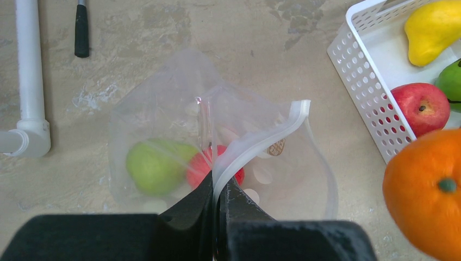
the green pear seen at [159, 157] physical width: 73 millimetres
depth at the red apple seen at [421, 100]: 291 millimetres
